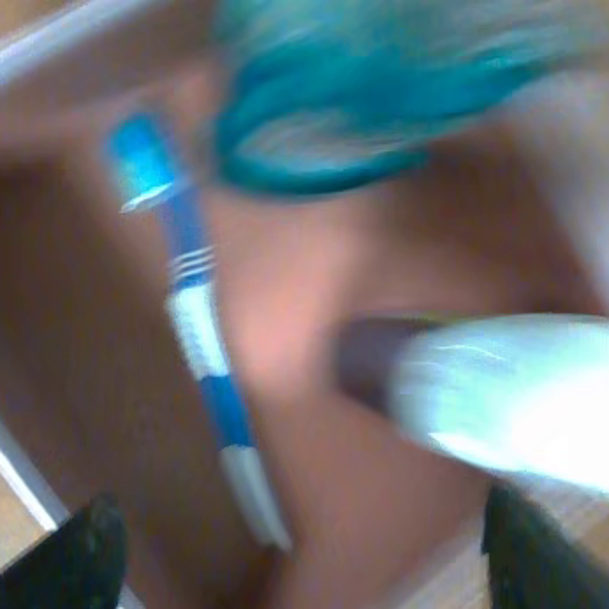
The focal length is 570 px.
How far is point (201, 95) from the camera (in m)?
0.240
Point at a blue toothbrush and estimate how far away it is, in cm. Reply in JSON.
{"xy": [155, 185], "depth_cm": 23.7}
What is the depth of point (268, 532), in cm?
25.0
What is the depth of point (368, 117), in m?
0.135
